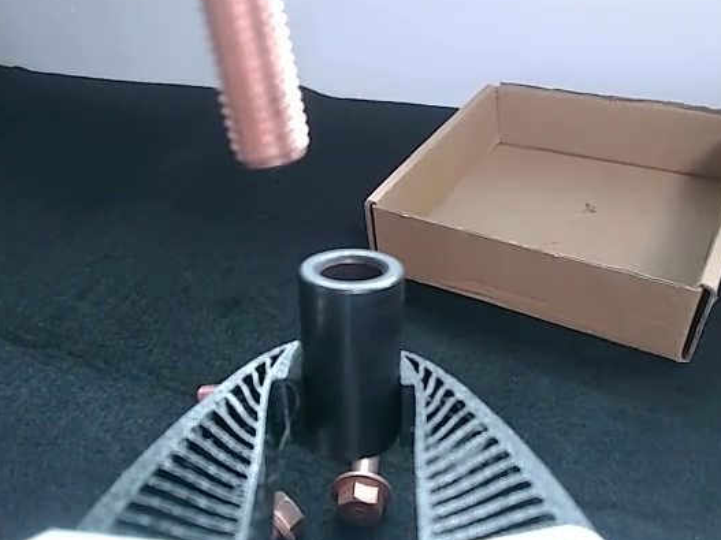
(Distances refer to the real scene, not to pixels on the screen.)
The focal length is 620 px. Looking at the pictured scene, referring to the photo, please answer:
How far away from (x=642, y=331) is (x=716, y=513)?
7.0cm

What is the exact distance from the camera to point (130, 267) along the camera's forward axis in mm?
354

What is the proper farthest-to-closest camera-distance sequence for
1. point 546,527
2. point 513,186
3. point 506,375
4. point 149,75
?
point 149,75, point 513,186, point 506,375, point 546,527

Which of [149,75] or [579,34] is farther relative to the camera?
[149,75]

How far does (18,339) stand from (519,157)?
30.2 centimetres

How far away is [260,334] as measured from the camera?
0.988 ft

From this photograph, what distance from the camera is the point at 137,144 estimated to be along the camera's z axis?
481mm

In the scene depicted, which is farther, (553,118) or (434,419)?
(553,118)

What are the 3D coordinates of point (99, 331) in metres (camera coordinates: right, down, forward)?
(-0.131, 0.031, 0.314)

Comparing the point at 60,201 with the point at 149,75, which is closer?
the point at 60,201

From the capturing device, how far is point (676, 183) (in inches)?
13.98

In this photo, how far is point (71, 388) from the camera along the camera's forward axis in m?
0.286

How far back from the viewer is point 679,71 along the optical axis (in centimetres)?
39.3

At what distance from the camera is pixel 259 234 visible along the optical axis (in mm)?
366

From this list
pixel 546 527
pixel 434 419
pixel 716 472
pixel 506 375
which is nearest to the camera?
pixel 546 527

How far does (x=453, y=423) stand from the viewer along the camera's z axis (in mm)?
108

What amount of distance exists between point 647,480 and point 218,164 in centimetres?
32.9

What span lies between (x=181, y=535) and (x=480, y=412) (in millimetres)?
53

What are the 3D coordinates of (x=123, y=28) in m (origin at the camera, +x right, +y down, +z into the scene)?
(-0.207, -0.212, 0.546)

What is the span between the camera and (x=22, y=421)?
0.895 ft

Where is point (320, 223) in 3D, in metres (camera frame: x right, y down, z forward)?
(-0.024, -0.028, 0.368)

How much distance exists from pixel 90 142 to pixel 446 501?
481 millimetres

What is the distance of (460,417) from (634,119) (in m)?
0.309
